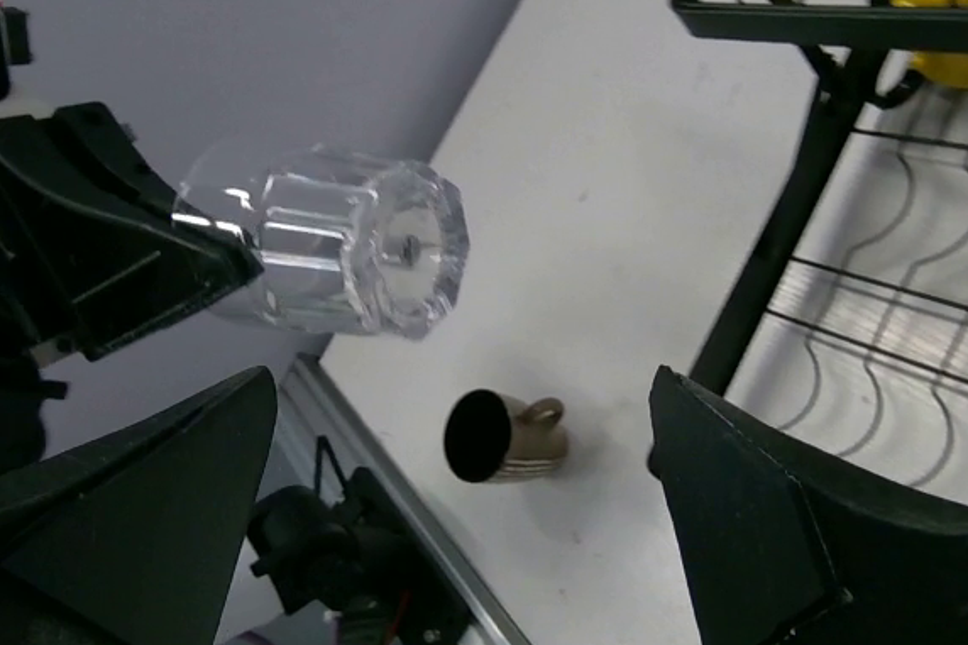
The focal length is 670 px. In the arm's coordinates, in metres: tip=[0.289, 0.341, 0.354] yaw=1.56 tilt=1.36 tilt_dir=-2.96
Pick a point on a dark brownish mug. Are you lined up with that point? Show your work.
Dark brownish mug: pixel (488, 449)
Going straight down, the gripper lands at: (873, 507)
Offset right in the image ~ -0.250 m
Offset up in the image ~ 0.058 m
Image right, in the arm's axes = (cos(yaw), sin(yaw)) = (cos(1.56), sin(1.56)) = (0.011, 1.000)
Image up, in the arm's axes = (-sin(yaw), cos(yaw)) = (-1.000, 0.011)
Move = offset right * image right + offset up * image up = -0.250 * (0.011, 1.000) + 0.058 * (-1.000, 0.011) = (-0.061, -0.249) m
Target = tip + move = (0.289, 0.341) + (-0.061, -0.249) = (0.228, 0.092) m
Length of the move = sqrt((-0.061)**2 + (-0.249)**2) = 0.256 m
Lined up (within 0.02 m)? 0.256 >= 0.02, so no
